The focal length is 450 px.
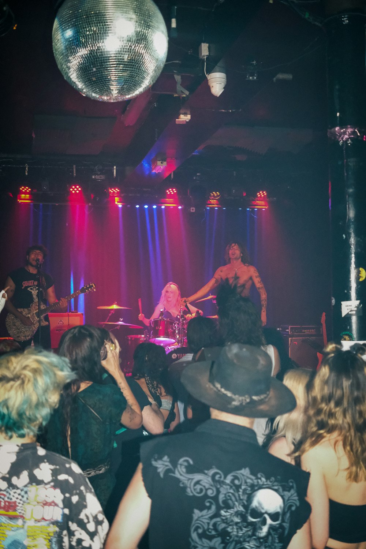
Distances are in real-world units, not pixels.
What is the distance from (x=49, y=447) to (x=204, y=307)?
30.9 feet

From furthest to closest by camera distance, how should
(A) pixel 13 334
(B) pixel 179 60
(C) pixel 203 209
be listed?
(C) pixel 203 209
(A) pixel 13 334
(B) pixel 179 60

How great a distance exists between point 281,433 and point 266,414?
73 centimetres

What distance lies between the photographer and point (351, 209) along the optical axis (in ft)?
9.67

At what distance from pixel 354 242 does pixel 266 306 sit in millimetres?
8705

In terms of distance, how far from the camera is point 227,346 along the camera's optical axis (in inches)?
61.4

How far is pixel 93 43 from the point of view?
2059mm

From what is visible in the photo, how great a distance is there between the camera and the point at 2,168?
8953mm

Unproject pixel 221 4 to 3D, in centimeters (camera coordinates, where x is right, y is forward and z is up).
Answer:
(33, 380, 226)

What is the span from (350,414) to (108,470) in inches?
49.1

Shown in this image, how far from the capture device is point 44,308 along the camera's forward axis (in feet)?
24.0

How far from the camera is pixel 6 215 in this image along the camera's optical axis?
9.79 metres

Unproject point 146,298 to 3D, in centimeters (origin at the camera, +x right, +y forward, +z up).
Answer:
(-89, 1113, -59)

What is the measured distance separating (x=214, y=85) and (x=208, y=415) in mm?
3122

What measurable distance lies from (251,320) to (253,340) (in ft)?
0.47

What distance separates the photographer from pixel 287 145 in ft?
28.8

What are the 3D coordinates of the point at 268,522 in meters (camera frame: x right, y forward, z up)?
(0.26, 1.37, -0.75)

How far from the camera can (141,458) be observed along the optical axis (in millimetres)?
1380

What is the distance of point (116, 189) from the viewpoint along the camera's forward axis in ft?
31.5

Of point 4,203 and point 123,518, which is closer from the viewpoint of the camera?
point 123,518

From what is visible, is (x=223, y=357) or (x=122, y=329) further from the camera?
(x=122, y=329)

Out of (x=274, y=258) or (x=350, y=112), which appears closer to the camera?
(x=350, y=112)

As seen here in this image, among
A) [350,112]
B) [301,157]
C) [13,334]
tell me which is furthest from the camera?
[301,157]
